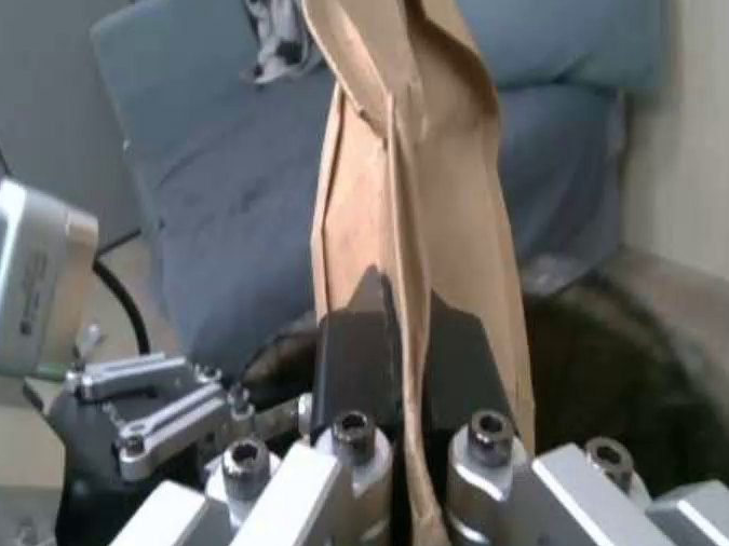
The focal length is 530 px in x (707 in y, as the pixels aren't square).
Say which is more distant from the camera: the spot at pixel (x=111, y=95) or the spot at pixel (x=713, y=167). The spot at pixel (x=111, y=95).
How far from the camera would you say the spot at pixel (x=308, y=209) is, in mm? 800 mm.
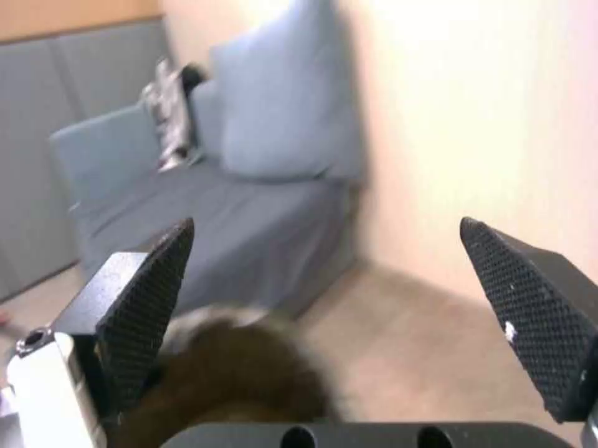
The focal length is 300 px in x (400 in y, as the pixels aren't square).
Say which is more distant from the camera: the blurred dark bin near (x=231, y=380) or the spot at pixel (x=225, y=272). The spot at pixel (x=225, y=272).
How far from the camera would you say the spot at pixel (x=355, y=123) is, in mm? 937 mm.
